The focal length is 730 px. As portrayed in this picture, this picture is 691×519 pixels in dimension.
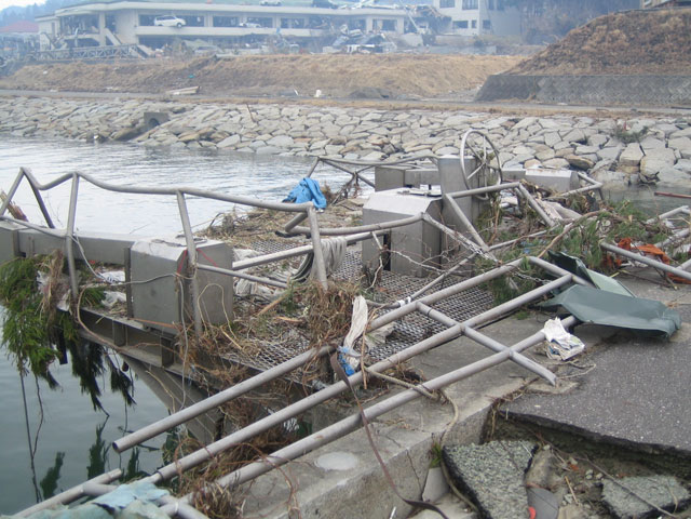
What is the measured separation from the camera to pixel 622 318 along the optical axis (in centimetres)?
502

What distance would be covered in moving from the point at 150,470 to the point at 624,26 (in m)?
41.1

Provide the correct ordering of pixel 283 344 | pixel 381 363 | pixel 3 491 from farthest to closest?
pixel 3 491
pixel 283 344
pixel 381 363

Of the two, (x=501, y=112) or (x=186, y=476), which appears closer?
(x=186, y=476)

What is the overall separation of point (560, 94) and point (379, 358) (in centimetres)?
3426

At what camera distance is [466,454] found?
12.5ft

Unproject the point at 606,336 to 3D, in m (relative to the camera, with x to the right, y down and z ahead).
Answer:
(1.81, 0.54, 5.09)

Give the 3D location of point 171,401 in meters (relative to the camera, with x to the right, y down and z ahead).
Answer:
(-1.43, 1.16, 6.00)

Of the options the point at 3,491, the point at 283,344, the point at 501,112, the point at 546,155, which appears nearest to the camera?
the point at 283,344

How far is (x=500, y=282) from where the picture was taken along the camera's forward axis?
232 inches

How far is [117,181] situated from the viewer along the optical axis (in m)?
23.8

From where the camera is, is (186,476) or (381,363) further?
(381,363)

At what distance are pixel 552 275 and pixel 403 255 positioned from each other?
1231 mm

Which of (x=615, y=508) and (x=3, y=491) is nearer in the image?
(x=615, y=508)

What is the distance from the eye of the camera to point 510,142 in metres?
26.3

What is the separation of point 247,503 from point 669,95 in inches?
1359

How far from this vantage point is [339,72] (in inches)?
2047

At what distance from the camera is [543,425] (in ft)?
13.1

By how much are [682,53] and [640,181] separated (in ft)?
63.5

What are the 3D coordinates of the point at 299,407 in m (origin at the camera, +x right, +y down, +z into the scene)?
(-0.24, 0.76, 3.77)

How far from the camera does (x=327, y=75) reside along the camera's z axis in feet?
171

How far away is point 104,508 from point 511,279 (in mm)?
3767

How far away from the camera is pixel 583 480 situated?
3809 millimetres
